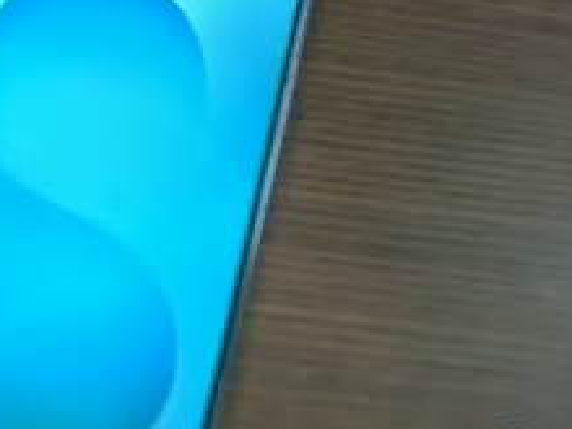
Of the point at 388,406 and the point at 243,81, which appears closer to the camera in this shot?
the point at 243,81

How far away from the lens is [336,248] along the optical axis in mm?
170

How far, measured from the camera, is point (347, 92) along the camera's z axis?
0.166 m

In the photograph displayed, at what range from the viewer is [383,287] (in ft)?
0.573

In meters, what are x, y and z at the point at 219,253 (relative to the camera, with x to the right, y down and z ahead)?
(-0.012, 0.007, 0.155)

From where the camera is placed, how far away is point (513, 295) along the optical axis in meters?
0.184

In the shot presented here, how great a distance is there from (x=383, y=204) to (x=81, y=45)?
0.067 meters

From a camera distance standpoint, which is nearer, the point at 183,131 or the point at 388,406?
the point at 183,131

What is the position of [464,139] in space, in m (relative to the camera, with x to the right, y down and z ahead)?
(0.033, -0.015, 0.175)

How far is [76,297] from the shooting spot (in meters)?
0.148

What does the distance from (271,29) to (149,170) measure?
1.30 inches

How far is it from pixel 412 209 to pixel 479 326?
0.029m

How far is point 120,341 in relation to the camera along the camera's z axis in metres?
0.151

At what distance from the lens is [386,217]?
172 mm

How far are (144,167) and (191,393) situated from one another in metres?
0.043

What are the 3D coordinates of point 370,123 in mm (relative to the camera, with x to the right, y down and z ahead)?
(15, -18, 168)

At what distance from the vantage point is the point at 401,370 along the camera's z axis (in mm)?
179

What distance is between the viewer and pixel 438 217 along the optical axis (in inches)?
6.92

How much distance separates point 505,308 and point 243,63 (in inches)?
2.97

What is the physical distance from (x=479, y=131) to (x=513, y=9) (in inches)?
0.95
